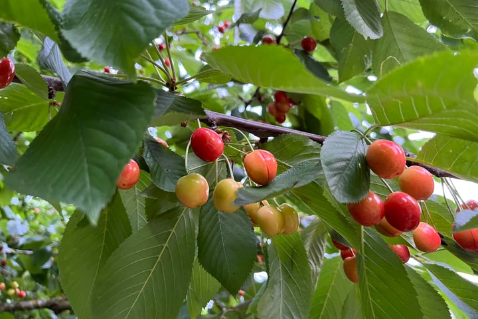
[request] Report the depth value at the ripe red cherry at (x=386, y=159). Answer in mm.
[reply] 288 mm.
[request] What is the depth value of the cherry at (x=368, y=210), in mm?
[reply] 299 mm.
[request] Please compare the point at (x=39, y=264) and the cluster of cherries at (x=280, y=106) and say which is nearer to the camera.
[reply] The cluster of cherries at (x=280, y=106).
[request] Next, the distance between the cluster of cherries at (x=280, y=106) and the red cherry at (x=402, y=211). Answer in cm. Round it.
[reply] 37 cm.
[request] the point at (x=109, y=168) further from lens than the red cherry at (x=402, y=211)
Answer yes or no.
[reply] No.
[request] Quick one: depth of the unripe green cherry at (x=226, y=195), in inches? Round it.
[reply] 12 in.
